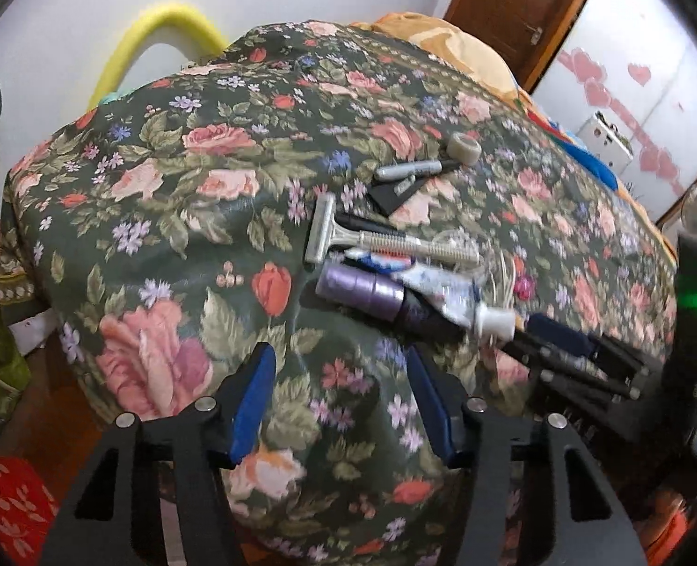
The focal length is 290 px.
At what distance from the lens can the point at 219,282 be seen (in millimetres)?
126

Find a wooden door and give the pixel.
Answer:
(514, 17)

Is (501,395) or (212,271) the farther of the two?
(501,395)

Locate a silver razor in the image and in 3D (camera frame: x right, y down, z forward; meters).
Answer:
[368, 241], at (0.013, -0.026, 0.179)

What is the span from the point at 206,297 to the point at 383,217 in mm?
139

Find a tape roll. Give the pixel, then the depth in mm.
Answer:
(465, 147), 267 mm

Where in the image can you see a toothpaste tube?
(453, 297)

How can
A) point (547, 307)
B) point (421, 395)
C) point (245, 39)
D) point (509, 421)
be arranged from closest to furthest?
point (509, 421) → point (421, 395) → point (547, 307) → point (245, 39)

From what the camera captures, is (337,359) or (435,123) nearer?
(337,359)

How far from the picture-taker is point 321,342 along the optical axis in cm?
14.7

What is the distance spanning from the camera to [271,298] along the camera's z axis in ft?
0.47

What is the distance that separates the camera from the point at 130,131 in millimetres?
152

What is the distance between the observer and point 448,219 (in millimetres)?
226

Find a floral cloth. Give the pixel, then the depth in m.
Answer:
(163, 236), 0.112 m

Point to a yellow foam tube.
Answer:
[163,16]

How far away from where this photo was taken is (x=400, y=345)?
0.16 metres

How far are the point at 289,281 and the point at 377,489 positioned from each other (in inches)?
4.83

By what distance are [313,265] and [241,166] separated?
0.07 metres

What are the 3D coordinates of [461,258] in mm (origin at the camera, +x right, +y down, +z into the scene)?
(75, -16, 180)

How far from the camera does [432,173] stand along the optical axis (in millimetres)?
246

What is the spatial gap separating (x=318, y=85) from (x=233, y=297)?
283 millimetres

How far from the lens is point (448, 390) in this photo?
0.08 metres

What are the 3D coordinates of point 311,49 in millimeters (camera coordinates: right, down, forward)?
(-50, -325, 300)
